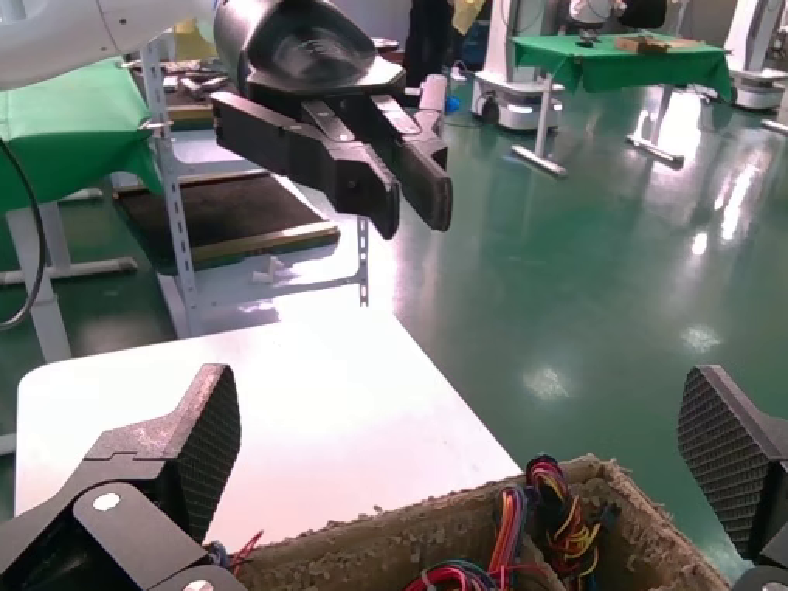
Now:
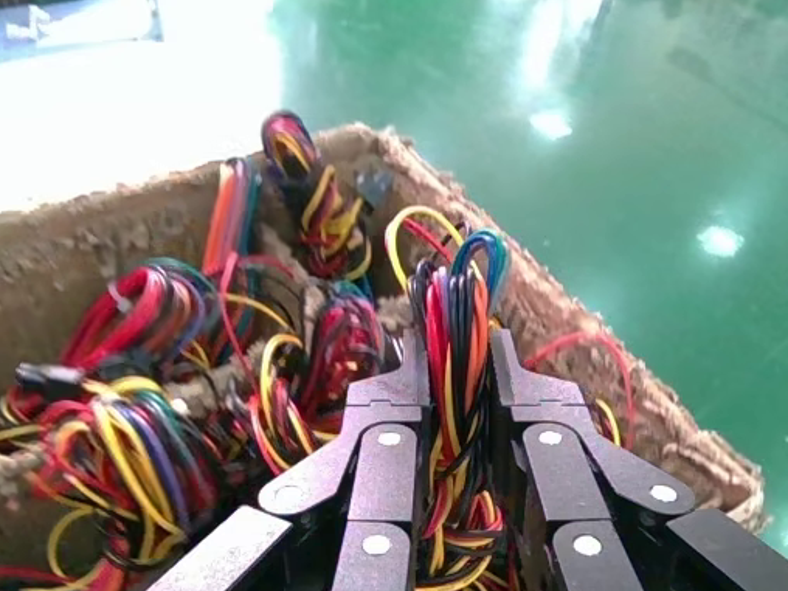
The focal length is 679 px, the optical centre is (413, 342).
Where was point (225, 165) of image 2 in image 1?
[505, 493]
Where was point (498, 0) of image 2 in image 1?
[650, 239]
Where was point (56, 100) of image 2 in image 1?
[310, 357]
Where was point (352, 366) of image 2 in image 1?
out of view
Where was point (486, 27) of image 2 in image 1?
[640, 263]
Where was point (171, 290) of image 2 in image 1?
[472, 588]
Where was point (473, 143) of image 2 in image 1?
[631, 372]
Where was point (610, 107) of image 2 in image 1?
[768, 342]
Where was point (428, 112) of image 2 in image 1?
[588, 342]
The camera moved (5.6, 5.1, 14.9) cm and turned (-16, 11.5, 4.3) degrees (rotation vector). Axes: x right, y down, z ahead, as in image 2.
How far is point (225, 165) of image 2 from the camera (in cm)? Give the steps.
In image 1: (505, 493)
Lens distortion: small
With the camera's turn undone = (505, 493) rotated by (16, -11.5, -4.3) degrees = (371, 298)
Shift in x = 371 - 225 = 146 px
Pixels from centre = 371 - 413 = -42 px
Depth = (focal length * move right - pixels from centre * move ahead) / shift = (679 * 5.6 - (-42) * 14.9) / 146 = (3802.4 - (-625.8)) / 146 = 4428.2 / 146 = 30.3 cm
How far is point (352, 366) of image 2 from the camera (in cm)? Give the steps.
In image 1: out of view, so can't triangulate
Estimated depth: about 26.8 cm
